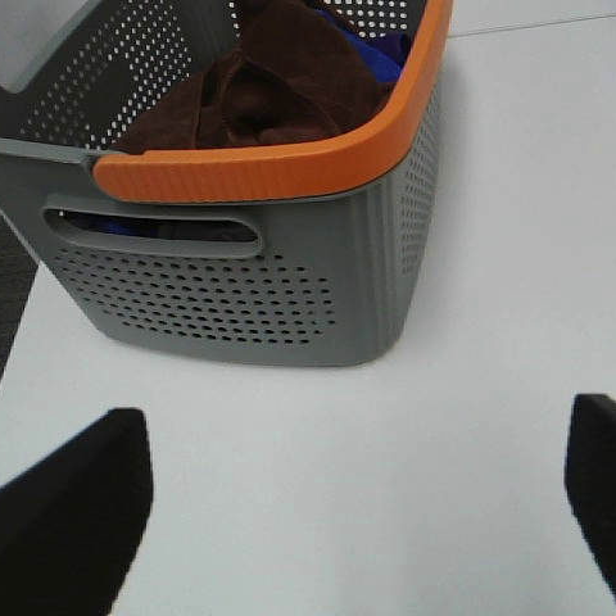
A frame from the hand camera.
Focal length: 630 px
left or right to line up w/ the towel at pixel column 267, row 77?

Left.

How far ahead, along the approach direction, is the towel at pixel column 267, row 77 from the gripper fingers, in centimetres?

37.7 cm.

